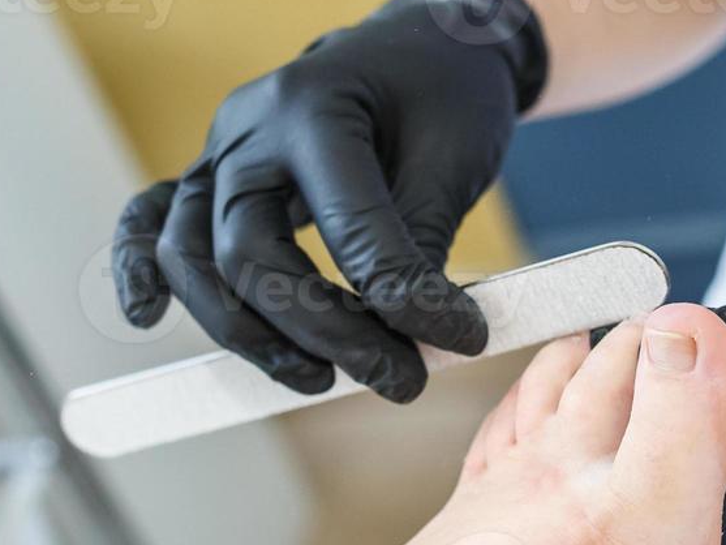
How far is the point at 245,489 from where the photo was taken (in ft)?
4.13

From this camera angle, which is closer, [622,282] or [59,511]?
[622,282]

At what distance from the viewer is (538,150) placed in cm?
135

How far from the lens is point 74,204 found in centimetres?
127

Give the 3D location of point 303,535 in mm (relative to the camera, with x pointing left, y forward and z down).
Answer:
(38, 940, 168)

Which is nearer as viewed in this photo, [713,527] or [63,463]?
[713,527]

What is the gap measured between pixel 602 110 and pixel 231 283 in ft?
2.54

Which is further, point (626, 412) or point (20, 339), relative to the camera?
point (20, 339)

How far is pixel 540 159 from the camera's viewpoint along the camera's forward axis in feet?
4.41

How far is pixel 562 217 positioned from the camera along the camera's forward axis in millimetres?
1330

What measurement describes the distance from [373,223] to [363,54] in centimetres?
11

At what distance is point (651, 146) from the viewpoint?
130 centimetres

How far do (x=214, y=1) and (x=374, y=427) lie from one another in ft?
2.31

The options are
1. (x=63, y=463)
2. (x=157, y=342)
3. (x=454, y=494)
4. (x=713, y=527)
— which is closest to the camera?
(x=713, y=527)

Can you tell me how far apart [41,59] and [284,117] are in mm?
669

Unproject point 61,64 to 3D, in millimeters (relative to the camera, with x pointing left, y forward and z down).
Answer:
(247, 1274, -173)

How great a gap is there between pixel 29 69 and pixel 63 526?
14.6 inches

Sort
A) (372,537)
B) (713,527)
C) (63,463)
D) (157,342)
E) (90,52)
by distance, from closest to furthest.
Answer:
(713,527) < (372,537) < (157,342) < (63,463) < (90,52)

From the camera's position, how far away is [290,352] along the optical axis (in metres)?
0.60

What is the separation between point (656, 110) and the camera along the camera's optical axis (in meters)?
1.30

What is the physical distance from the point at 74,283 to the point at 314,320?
715 mm

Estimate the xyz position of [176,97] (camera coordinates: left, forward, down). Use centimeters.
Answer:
(16, 129, -15)

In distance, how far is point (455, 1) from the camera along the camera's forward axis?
72 cm
